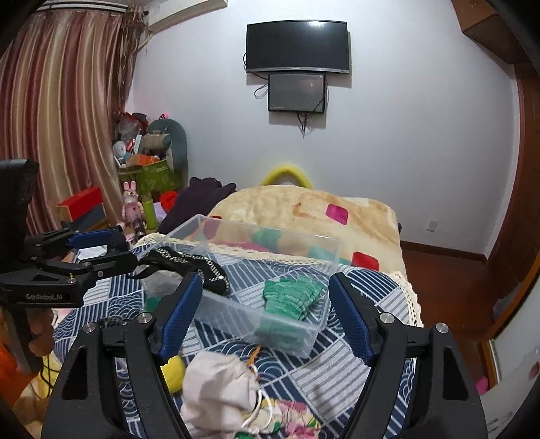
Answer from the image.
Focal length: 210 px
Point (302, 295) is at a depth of 24.8 cm.
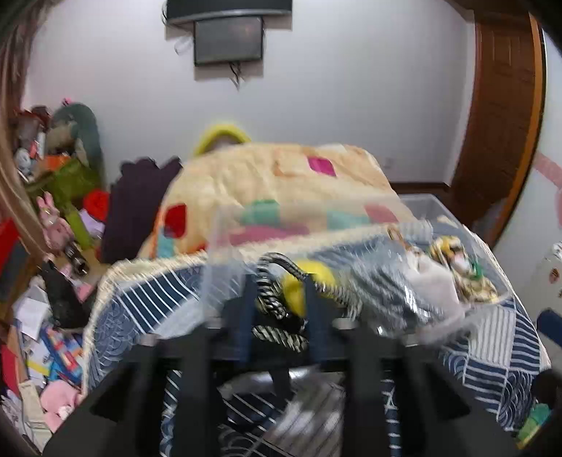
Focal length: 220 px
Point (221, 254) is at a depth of 18.9 cm.
